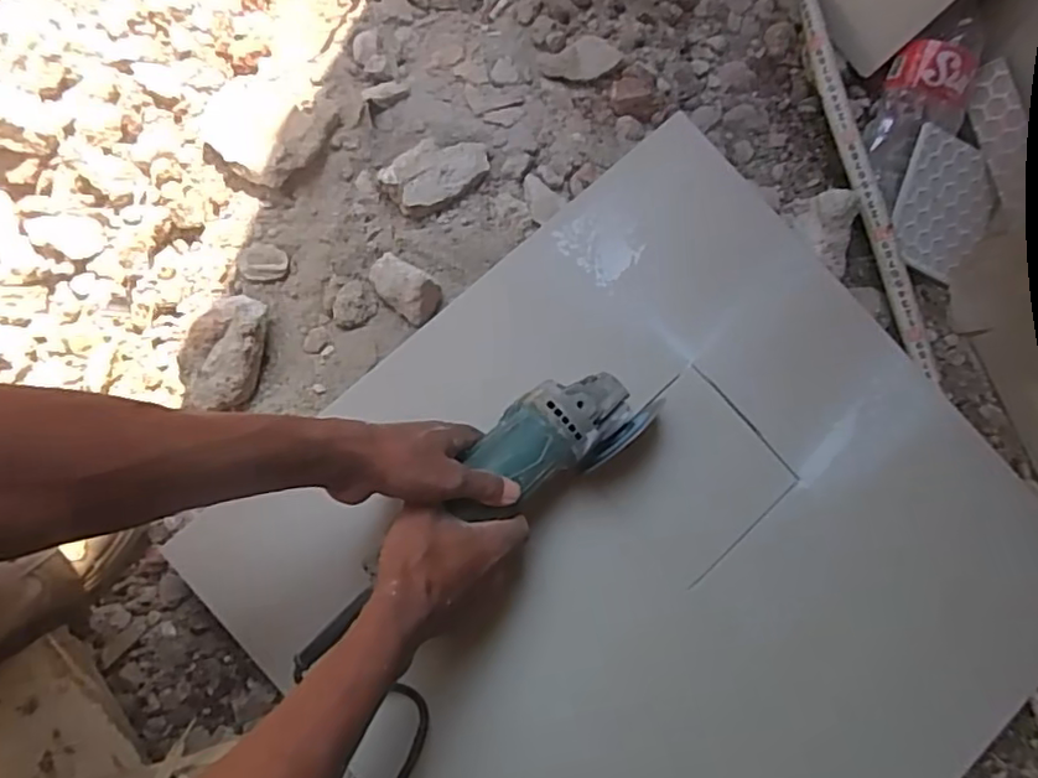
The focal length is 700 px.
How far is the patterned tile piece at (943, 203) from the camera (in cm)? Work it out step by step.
Edge pixels: (965, 141), (918, 271)
True span: about 13.4 cm
Apparent span = sqrt((965 - 918)^2 + (271 - 141)^2) = 138 px
Depth = focal length * true span / apparent span = 700 * 13.4 / 138 = 68.0 cm
